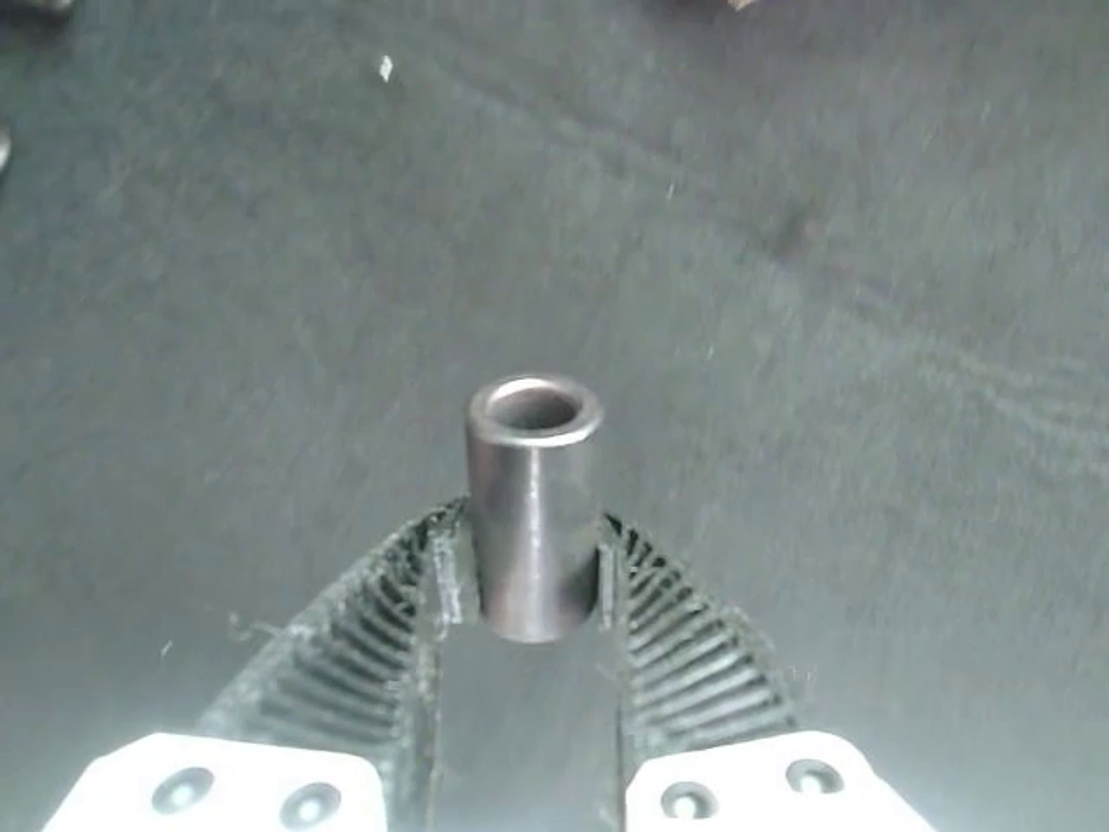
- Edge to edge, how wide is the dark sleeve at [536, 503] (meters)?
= 0.019
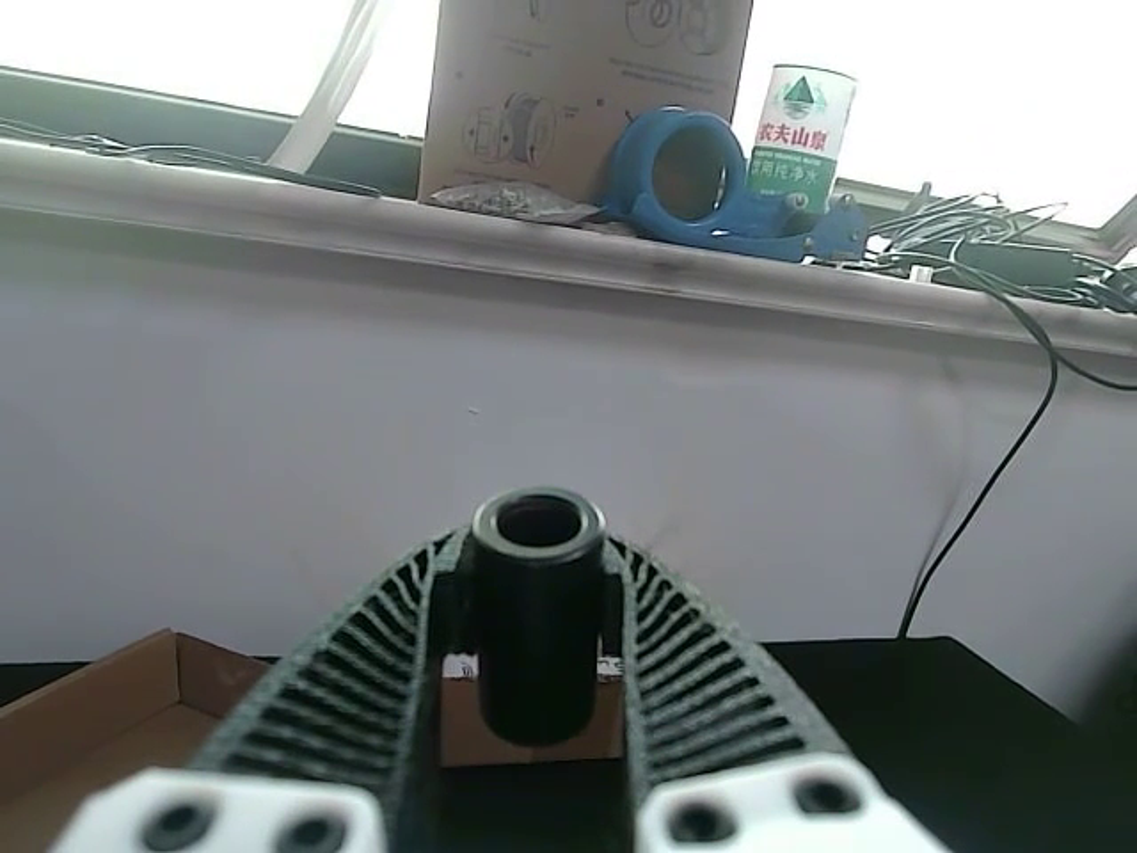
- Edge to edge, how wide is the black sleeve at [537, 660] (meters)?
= 0.021
